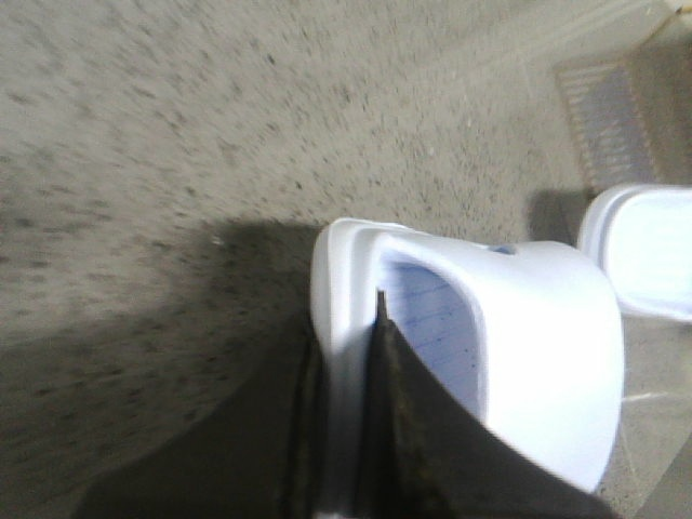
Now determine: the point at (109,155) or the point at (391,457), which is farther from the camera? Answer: The point at (109,155).
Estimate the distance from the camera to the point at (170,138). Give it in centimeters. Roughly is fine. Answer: Around 17 cm.
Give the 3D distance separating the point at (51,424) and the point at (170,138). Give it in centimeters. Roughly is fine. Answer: Around 9 cm.
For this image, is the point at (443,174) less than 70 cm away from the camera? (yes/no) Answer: Yes.
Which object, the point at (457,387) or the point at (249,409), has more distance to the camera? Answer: The point at (457,387).
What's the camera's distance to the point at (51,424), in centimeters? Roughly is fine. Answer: Around 13 cm.
